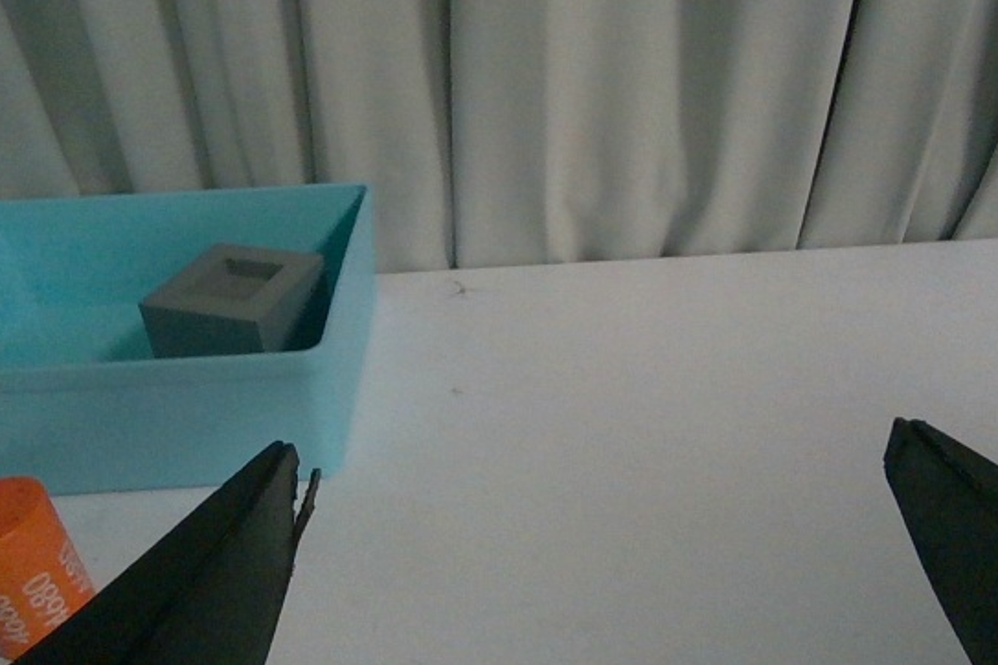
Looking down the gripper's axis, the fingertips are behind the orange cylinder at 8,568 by 146 mm.
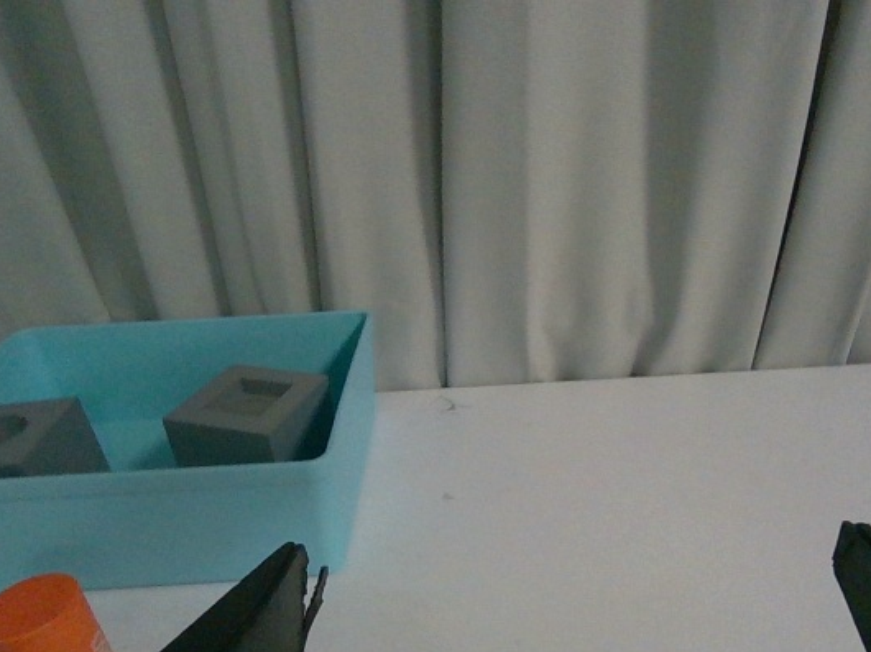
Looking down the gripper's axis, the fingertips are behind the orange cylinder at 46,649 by 147 mm.
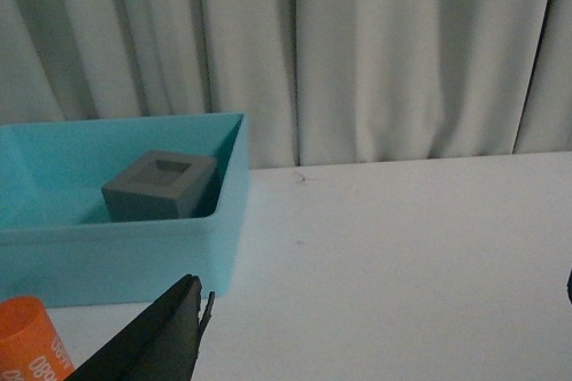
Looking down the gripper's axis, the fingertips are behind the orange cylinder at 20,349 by 147 mm.
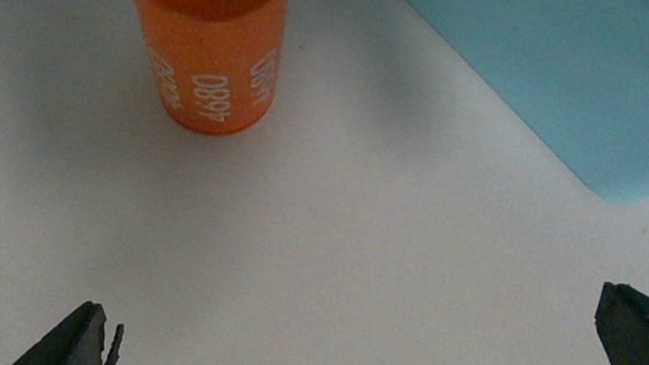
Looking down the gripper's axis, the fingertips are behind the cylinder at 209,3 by 89 mm.
